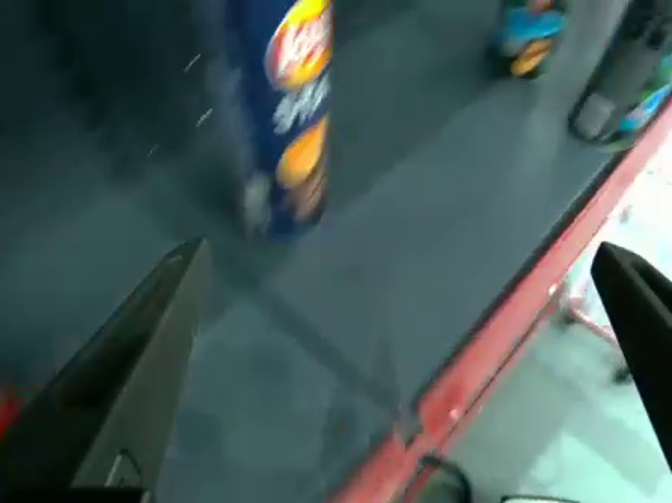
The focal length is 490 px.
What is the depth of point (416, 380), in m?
0.319
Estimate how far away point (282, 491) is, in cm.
28.1
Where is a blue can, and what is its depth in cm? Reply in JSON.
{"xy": [276, 29], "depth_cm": 23.0}
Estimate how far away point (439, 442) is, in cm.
32.3
